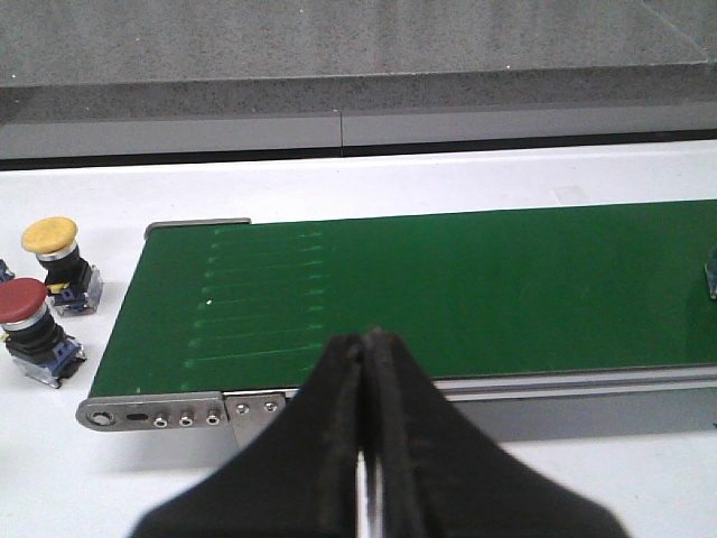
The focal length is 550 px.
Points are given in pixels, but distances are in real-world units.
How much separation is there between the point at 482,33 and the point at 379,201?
239 millimetres

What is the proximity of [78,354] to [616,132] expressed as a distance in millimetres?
570

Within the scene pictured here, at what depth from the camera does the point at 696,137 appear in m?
0.620

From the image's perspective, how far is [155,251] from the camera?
1.301 feet

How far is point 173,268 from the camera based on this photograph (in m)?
0.383

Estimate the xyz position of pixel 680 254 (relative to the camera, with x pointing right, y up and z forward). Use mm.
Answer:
(221, -7, 381)

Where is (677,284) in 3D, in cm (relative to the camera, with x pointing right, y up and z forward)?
(20.7, -2.6, 36.0)

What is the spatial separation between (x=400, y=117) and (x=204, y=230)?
0.268 metres

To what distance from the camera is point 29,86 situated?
21.35 inches

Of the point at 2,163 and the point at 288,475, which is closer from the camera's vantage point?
the point at 288,475

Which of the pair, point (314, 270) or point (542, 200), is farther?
point (542, 200)

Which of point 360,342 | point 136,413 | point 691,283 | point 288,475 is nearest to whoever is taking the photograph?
point 288,475

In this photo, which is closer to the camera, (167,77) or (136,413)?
(136,413)

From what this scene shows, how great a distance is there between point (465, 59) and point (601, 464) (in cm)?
39.8

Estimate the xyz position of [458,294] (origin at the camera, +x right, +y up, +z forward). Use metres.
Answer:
(0.065, -0.033, 0.358)

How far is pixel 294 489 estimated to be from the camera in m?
0.063

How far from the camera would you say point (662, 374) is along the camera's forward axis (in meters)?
0.314

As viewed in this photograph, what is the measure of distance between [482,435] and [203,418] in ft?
0.866

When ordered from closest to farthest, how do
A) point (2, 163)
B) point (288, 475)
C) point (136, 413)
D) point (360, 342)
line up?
point (288, 475) → point (360, 342) → point (136, 413) → point (2, 163)

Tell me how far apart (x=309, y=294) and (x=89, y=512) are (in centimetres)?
18.2

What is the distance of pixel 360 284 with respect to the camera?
0.368 metres

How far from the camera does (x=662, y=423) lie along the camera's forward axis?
0.362m

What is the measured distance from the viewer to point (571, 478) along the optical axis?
13.18 inches
